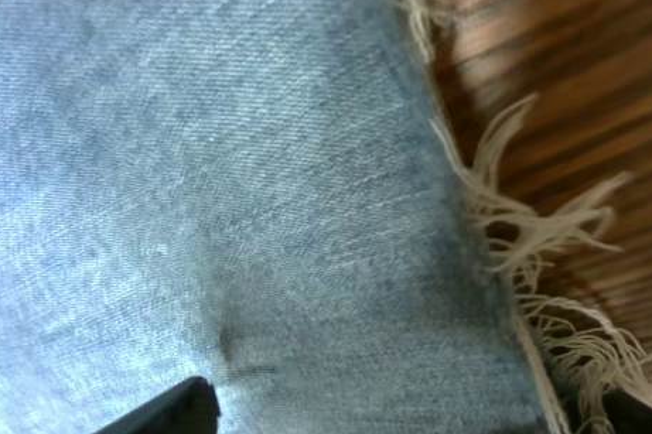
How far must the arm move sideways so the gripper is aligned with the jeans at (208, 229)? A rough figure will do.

Left by 0.03 m

